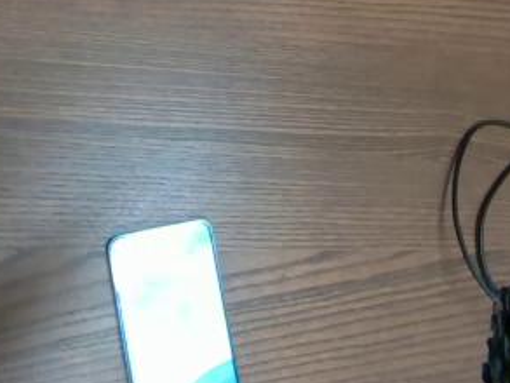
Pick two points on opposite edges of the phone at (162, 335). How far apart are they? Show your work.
Physical span ≈ 7.3 cm
Edges: (124, 342), (227, 325)
Apparent span = √((227 − 124)² + (342 − 325)²) = 104 px
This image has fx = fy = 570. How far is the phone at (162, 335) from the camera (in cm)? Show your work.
Depth = focal length × physical span / apparent span = 570 × 7.3 / 104 = 40.0 cm
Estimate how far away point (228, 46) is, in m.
0.460
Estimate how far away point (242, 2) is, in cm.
47.2
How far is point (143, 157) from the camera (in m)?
0.420
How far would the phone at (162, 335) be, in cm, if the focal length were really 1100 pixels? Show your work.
Depth = focal length × physical span / apparent span = 1100 × 7.3 / 104 = 77.2 cm
